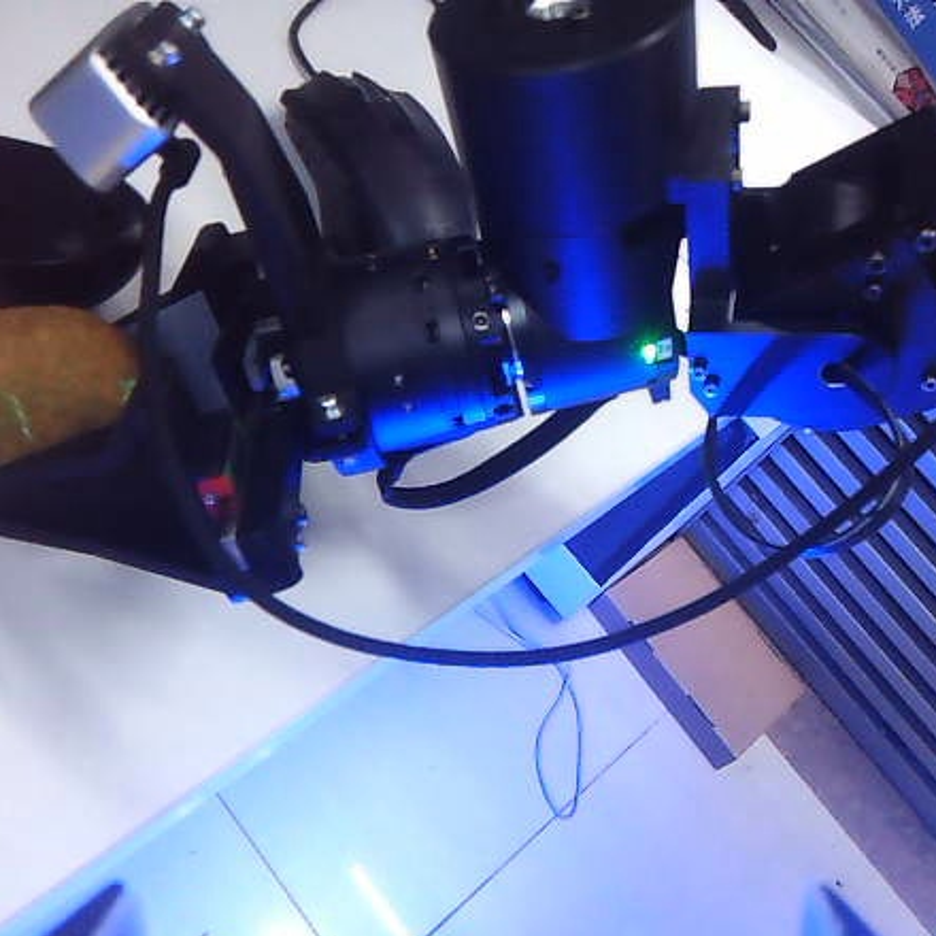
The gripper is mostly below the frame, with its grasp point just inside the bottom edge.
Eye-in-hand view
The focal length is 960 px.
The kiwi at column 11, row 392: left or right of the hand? left
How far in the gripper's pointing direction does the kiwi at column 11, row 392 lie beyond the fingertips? 0.170 m
